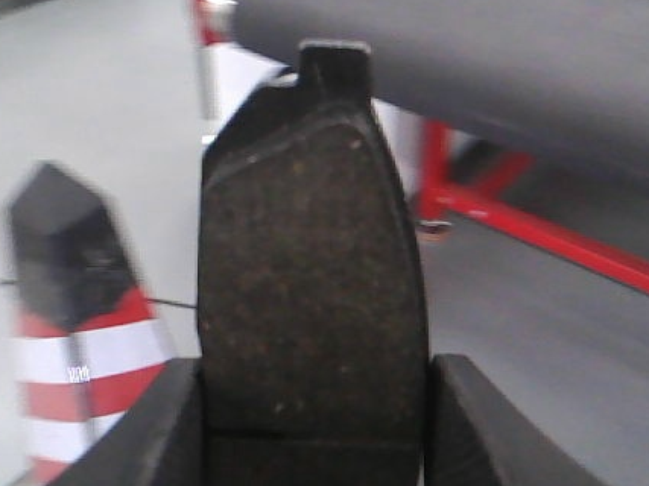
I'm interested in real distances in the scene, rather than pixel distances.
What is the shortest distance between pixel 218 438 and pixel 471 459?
1.64 inches

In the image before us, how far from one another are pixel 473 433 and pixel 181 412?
0.125 feet

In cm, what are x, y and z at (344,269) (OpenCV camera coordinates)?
(0.3, 0.4, 11.6)

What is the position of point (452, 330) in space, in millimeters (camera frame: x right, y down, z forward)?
(283, 194, 1678)

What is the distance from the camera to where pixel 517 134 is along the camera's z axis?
0.741m

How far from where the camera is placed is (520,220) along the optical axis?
1.747m

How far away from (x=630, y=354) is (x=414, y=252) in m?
1.623

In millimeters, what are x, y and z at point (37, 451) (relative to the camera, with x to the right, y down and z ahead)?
(-403, 293, 1066)

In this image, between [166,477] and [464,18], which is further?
[464,18]

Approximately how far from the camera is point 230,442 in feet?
0.391

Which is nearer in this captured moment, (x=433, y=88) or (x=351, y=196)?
(x=351, y=196)

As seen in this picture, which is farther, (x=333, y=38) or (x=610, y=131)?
(x=333, y=38)

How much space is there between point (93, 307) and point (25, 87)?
1.915m

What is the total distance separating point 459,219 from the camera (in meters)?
1.985

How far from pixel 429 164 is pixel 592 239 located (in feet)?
1.463

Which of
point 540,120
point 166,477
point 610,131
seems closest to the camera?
point 166,477

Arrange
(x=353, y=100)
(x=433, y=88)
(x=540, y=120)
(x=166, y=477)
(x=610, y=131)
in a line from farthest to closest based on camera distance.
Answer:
(x=433, y=88) → (x=540, y=120) → (x=610, y=131) → (x=353, y=100) → (x=166, y=477)

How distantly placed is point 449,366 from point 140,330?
88.2 centimetres

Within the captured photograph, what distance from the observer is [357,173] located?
11.3cm

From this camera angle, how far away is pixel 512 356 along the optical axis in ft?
5.281

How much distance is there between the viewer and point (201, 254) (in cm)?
12.1

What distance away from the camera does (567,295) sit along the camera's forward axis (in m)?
1.746

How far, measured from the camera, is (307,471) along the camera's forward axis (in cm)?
12.1
